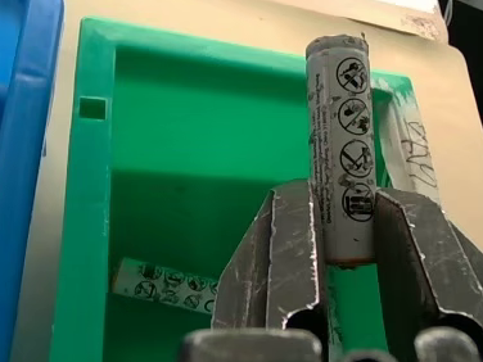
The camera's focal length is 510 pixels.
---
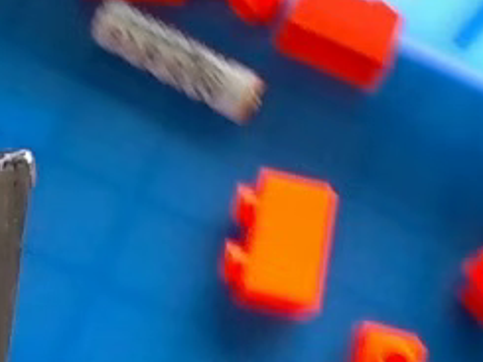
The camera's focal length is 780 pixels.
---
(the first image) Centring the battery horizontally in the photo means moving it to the left.
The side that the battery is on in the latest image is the left.
